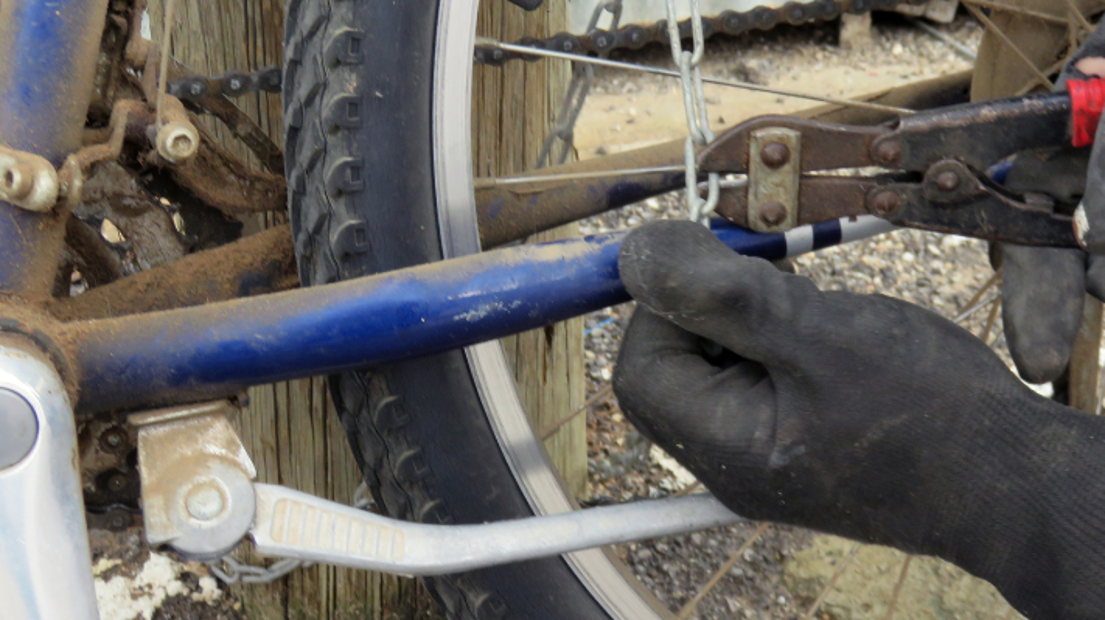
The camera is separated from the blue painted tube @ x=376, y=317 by 48.2 centimetres.
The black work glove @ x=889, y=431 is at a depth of 46.6 centimetres.
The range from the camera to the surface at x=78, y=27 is 47.4 centimetres.
